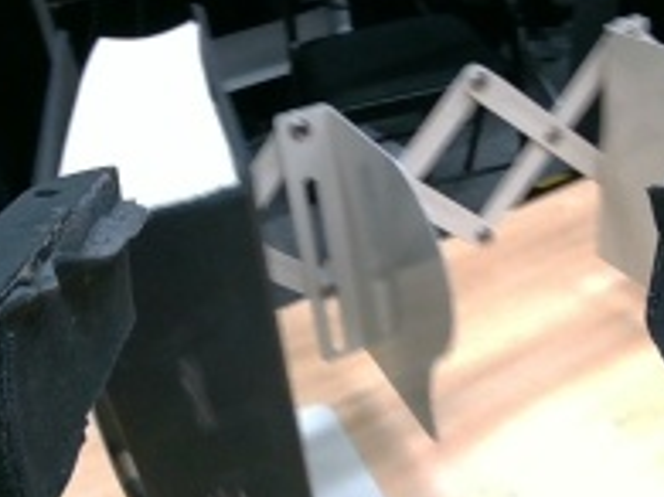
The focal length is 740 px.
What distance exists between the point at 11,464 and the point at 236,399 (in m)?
0.092

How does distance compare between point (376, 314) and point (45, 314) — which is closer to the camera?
point (45, 314)

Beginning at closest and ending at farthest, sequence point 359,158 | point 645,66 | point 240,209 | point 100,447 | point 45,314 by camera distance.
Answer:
point 45,314, point 240,209, point 359,158, point 645,66, point 100,447

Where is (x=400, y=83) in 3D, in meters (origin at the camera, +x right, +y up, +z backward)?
(0.131, 0.316, -1.406)

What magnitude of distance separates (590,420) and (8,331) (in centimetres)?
32.6

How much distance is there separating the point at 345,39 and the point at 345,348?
140.9 cm

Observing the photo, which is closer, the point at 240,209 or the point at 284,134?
the point at 240,209

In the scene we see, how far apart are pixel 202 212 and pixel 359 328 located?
0.720ft

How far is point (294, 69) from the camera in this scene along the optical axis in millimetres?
1554

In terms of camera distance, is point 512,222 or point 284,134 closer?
point 284,134

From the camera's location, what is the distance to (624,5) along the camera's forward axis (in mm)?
1353

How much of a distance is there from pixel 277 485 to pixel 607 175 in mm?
280

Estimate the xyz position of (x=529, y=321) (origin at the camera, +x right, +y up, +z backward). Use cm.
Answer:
(11.1, -4.1, -41.5)

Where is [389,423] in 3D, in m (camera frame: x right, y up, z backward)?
(0.029, -0.086, -0.366)

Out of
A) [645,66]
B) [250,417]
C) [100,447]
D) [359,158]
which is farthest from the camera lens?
[100,447]

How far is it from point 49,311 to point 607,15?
149.2cm

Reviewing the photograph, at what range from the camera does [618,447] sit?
1.092 feet

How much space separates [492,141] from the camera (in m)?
1.916

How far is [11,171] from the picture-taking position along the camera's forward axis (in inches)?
62.75

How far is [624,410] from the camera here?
351 millimetres

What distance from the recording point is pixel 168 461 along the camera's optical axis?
168mm

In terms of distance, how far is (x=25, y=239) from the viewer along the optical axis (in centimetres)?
8.3

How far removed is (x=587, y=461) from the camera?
329mm
